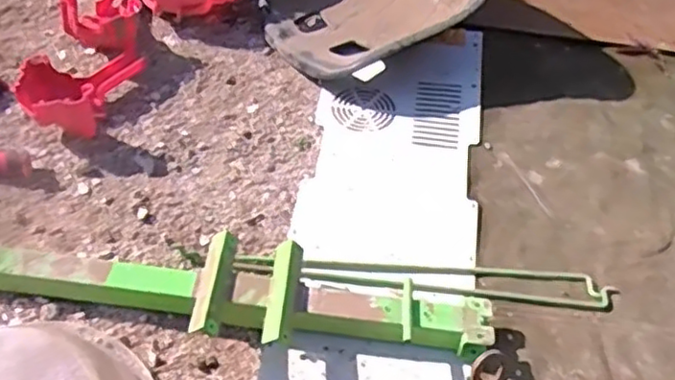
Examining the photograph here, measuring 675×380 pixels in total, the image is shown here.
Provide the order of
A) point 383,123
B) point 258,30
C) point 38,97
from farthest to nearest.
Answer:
point 258,30, point 383,123, point 38,97

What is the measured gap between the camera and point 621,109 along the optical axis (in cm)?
125.7

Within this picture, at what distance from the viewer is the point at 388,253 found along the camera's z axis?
3.419 feet

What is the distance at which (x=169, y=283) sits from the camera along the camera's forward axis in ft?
3.08

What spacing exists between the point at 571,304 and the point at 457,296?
0.19m

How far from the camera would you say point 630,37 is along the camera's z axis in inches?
54.31

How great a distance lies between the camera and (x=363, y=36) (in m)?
1.33

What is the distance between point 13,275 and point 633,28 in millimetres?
1236

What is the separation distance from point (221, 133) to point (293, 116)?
13.4 centimetres

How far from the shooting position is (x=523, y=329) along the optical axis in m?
0.99

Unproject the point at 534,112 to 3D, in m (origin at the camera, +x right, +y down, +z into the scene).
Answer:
(0.353, -0.138, 1.234)

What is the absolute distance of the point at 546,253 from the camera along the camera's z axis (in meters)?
1.07

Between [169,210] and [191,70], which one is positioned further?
[191,70]

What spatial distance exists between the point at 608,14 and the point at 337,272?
0.83 meters

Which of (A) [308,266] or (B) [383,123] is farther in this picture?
(B) [383,123]

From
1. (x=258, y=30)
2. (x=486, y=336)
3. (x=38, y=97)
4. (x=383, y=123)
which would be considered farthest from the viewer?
(x=258, y=30)

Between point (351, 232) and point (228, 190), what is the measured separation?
0.22 m

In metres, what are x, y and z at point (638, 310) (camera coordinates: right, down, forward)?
(0.440, 0.178, 1.007)

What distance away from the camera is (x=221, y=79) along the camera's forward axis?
1242mm

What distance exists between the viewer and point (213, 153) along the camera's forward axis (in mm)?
1150

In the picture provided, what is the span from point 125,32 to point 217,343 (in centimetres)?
63.1

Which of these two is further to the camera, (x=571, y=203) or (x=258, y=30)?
(x=258, y=30)

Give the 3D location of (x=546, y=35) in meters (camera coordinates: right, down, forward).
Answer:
(0.408, -0.301, 1.353)
